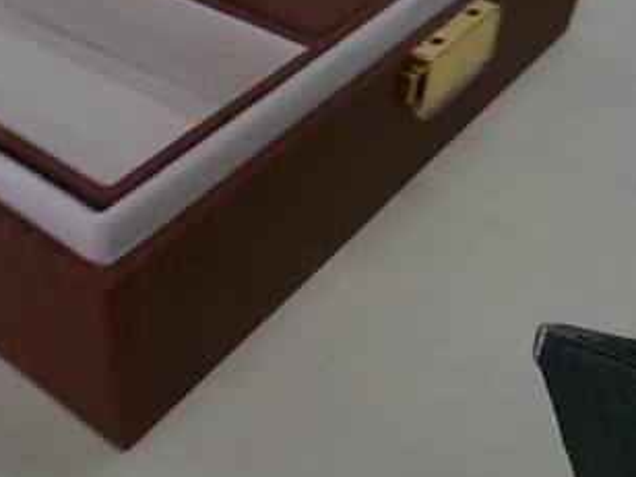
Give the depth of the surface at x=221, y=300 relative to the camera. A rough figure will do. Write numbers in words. One hundred sixty-eight millimetres
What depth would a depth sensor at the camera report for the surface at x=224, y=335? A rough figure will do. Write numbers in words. One hundred seventy-seven millimetres
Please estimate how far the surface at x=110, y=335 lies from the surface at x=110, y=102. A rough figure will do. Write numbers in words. Eighty-four millimetres
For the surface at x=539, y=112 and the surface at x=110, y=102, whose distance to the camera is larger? The surface at x=539, y=112
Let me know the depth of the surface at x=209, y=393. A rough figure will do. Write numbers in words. One hundred seventy-six millimetres
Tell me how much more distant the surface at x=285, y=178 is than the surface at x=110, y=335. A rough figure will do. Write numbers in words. Twenty-eight millimetres
